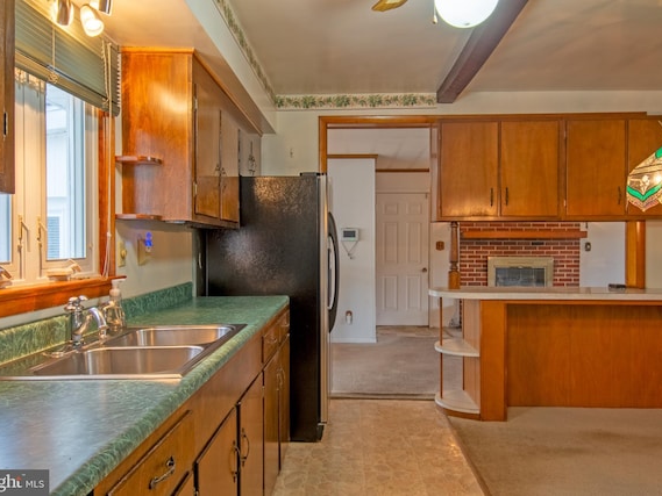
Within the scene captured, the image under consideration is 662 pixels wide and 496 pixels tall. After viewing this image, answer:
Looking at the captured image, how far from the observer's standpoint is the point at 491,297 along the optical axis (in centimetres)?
311

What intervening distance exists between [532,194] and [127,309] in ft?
9.67

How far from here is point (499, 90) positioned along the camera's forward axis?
3.54m

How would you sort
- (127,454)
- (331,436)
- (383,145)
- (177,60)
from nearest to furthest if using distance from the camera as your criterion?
(127,454) → (177,60) → (331,436) → (383,145)

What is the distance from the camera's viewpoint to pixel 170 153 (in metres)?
2.04

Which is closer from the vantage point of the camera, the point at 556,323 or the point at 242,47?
the point at 242,47

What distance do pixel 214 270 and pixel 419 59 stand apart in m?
1.89

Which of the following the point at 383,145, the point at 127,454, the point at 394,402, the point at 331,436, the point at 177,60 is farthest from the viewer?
the point at 383,145

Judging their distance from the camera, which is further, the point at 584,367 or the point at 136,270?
the point at 584,367

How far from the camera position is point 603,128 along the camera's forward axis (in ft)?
11.5

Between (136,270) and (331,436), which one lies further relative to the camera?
(331,436)

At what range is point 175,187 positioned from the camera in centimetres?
205

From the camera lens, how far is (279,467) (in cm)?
244

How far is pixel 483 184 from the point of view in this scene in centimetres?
354

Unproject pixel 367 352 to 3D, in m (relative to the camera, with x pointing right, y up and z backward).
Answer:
(0.42, -1.21, -5.28)

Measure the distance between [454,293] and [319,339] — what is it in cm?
103

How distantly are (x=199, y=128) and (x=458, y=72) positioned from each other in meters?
1.68

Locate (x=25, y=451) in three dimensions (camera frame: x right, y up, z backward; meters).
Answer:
(-0.50, -0.34, -0.77)

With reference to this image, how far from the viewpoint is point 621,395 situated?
11.0ft

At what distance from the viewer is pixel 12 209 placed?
147 centimetres

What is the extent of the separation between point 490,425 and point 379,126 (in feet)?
7.95

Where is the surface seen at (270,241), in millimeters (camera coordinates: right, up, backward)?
(-378, 44, -2876)

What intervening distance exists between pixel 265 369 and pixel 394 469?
101 centimetres
